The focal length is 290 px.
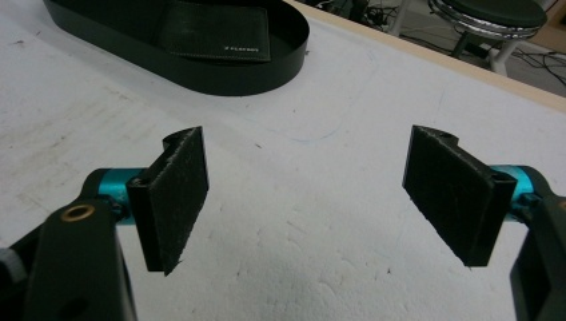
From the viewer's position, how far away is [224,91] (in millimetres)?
246

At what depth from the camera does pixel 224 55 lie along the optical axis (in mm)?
266

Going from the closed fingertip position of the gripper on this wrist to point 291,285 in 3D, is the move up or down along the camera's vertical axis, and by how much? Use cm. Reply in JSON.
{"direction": "down", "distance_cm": 6.1}

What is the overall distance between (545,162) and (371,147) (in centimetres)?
14.9

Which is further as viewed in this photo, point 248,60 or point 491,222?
point 248,60

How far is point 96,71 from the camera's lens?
0.831 feet

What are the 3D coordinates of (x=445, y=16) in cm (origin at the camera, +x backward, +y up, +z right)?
(-82.7, 41.1, 46.7)

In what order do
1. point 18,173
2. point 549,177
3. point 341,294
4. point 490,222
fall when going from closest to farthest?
point 490,222, point 341,294, point 18,173, point 549,177

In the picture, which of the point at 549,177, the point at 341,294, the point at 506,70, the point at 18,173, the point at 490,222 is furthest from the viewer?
the point at 506,70

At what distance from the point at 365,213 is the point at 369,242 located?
0.02 metres

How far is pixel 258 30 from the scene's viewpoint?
11.64 inches

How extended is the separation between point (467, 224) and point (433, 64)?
0.30 meters

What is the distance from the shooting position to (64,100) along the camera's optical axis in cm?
22.6

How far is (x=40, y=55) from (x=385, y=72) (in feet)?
1.07

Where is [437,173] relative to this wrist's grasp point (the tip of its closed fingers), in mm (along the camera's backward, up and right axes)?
(19, 2, 41)

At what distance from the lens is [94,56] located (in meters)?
0.27

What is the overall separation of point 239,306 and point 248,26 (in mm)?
262

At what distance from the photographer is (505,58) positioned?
4.938 feet

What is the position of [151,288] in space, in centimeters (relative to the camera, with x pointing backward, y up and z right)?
(-14.7, -6.5, -6.7)

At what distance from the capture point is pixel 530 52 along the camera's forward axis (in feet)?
5.76

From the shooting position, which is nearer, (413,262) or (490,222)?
(490,222)

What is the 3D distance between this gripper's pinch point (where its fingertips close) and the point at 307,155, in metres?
0.10

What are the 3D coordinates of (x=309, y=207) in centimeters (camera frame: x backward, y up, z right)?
(-18.8, -3.1, 1.7)

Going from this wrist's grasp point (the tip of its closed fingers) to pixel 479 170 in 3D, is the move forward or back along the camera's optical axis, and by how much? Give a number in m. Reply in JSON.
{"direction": "back", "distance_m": 0.035}

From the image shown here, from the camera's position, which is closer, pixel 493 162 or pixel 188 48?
pixel 493 162

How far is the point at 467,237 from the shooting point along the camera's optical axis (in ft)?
0.26

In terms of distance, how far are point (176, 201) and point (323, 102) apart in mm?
198
